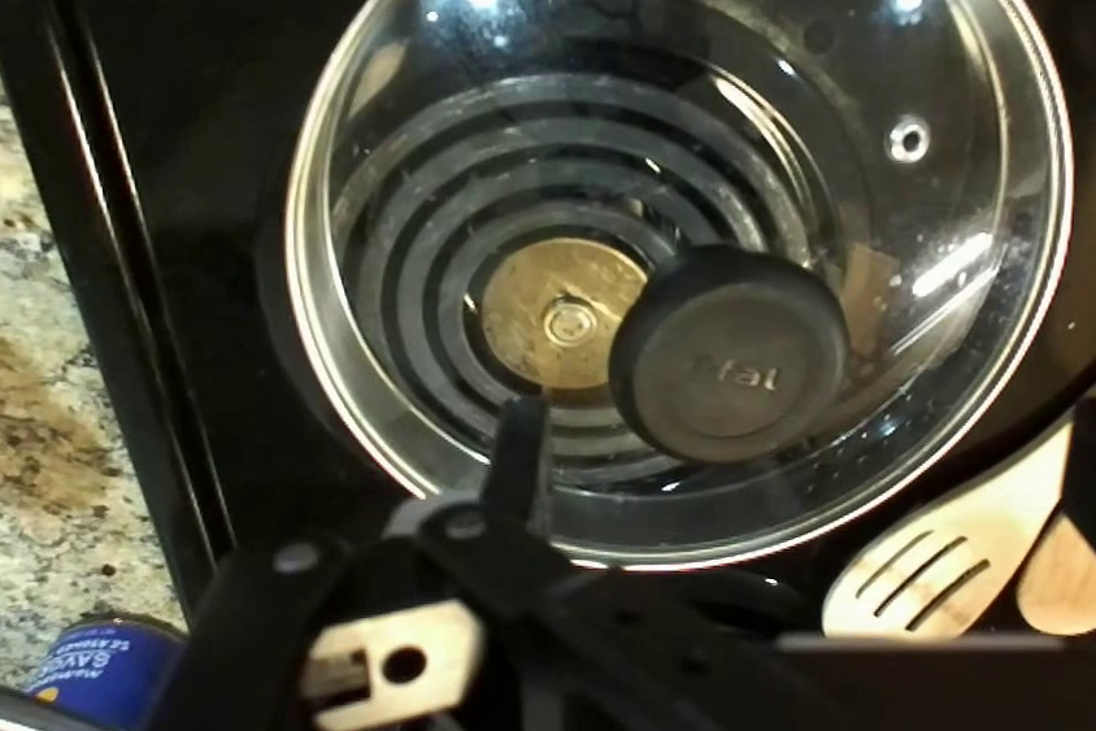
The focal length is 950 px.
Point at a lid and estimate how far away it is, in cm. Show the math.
Position in the image: (673, 62)
Edges: (287, 218), (1066, 218)
Size in the image = 1066 - 287 = 779 px
Real size ≈ 20.4 cm
Distance = focal length * real size / size in the image = 950 * 20.4 / 779 = 24.9 cm
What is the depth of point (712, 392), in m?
0.208
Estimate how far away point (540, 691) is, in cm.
9.5
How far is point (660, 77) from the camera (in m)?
0.250
